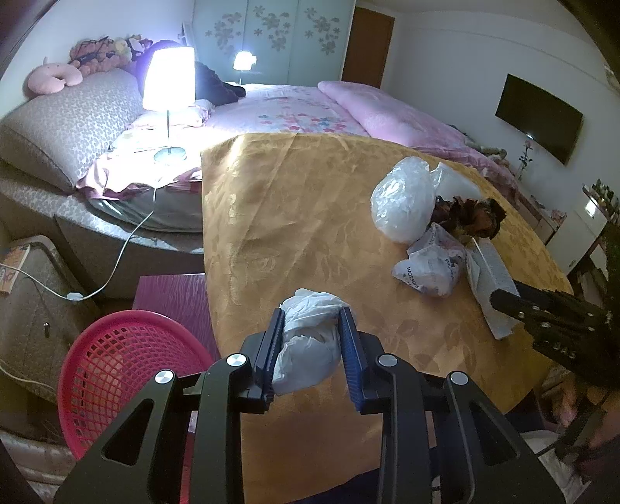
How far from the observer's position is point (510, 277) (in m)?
0.167

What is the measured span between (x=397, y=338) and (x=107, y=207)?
771mm

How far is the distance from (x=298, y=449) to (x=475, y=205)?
27.5 centimetres

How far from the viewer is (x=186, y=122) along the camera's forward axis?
78.8 centimetres

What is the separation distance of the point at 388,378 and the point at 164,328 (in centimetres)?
21.2

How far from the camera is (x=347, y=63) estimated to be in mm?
2629

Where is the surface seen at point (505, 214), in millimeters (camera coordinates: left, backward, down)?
(-245, -223, -55)

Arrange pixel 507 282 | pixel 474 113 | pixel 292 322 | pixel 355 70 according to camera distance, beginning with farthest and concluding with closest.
pixel 355 70 → pixel 474 113 → pixel 507 282 → pixel 292 322

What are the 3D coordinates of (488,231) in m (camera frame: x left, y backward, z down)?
(-0.193, -0.204, -0.029)

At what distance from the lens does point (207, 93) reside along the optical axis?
1.025 metres

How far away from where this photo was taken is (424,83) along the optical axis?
7.955 feet

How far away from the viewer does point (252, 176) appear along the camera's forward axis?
0.897ft

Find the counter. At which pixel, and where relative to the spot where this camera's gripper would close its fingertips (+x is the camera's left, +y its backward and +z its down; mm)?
(279, 216), offset (29, -100, -75)

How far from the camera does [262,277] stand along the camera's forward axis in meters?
0.180

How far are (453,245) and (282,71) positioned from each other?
359.0 centimetres

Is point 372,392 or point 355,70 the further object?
point 355,70

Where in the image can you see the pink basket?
[116,372]

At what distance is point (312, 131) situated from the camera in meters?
0.850

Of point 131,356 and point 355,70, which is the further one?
point 355,70
